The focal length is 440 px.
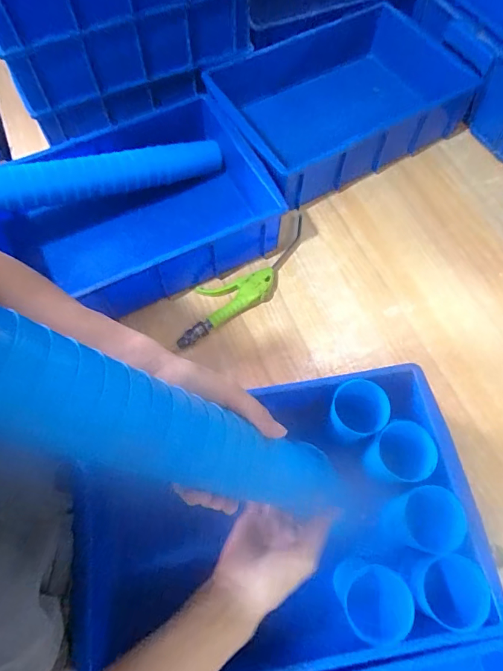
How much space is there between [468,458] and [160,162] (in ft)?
2.020

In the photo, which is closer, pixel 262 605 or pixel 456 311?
pixel 262 605

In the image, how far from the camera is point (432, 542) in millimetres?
452

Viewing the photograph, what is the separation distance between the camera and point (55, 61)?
23.87 inches

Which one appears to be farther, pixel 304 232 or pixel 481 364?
pixel 304 232

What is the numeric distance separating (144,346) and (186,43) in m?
0.575

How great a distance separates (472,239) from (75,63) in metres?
0.667

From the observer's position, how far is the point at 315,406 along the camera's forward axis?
0.512 metres

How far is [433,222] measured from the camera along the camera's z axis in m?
0.720

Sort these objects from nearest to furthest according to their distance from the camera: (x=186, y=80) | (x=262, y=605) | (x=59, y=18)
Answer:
(x=262, y=605) < (x=59, y=18) < (x=186, y=80)

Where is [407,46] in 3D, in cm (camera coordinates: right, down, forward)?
(28.1, -52.4, 77.6)

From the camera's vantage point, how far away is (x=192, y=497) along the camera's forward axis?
33.5cm

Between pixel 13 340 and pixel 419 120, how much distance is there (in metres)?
0.700

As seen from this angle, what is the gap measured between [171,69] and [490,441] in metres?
0.728

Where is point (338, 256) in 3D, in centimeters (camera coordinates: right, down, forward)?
(13.8, -12.9, 69.9)

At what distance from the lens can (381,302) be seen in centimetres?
66.5

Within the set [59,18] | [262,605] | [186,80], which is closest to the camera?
[262,605]

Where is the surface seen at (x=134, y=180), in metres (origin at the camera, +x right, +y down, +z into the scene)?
(-0.180, -0.238, 0.658)

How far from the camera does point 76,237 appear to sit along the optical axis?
2.295ft

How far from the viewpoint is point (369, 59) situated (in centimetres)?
81.6

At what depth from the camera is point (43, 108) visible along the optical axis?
65.7 centimetres

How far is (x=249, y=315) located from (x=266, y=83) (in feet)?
1.494
